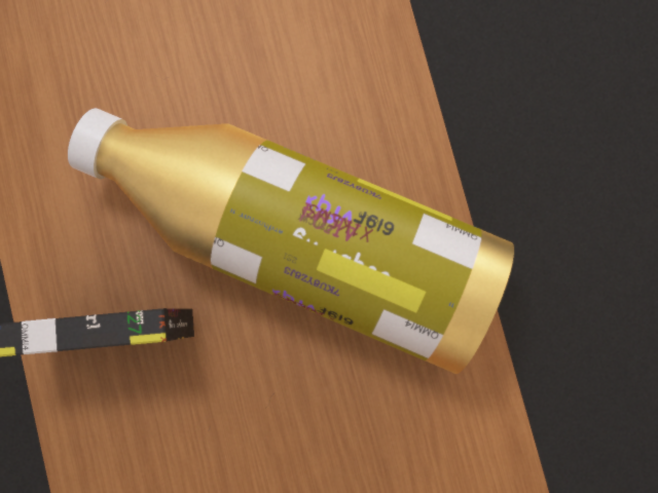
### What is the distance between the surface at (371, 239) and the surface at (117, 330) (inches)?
about 4 in

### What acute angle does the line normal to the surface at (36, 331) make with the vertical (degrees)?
about 0°

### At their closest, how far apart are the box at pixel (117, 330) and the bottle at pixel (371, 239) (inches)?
about 1 in

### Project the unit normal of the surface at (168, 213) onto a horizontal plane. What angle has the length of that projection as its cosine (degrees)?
about 47°

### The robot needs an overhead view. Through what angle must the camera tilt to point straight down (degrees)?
about 5°

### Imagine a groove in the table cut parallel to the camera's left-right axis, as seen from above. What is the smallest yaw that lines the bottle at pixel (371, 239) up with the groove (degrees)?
about 23°

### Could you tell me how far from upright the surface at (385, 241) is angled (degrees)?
about 77°

